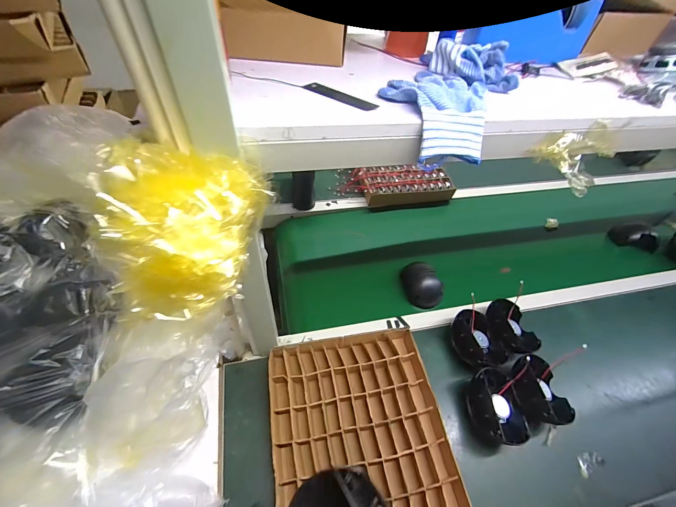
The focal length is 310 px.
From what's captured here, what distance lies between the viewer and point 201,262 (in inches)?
7.59

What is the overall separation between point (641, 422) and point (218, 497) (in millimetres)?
839

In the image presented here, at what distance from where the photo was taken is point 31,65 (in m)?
0.568

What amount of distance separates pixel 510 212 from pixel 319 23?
92.1cm

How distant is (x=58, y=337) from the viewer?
48.9 cm

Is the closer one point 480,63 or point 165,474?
point 480,63

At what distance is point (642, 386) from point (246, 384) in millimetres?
905

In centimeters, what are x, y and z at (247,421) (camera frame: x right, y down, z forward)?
(-17.6, 32.7, 59.3)

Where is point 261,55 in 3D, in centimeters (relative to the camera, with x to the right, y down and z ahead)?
(-10.3, -26.6, 41.0)

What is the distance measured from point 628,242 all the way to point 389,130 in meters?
1.092

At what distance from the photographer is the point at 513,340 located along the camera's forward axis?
2.212ft

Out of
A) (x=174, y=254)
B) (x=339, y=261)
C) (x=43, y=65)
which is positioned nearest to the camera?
(x=174, y=254)

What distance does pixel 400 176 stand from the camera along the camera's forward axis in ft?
3.433

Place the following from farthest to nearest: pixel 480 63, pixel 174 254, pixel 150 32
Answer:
1. pixel 480 63
2. pixel 150 32
3. pixel 174 254

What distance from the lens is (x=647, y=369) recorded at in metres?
0.734

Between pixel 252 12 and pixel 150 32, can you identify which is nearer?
pixel 150 32

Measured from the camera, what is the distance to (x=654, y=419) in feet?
2.118

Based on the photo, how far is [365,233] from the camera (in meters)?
0.970

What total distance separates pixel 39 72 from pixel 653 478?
1.376 metres

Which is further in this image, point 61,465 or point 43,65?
point 43,65

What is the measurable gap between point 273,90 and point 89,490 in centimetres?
61.6

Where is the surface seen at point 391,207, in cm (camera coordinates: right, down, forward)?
(18.1, -15.6, 102.5)

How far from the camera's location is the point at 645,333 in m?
0.765
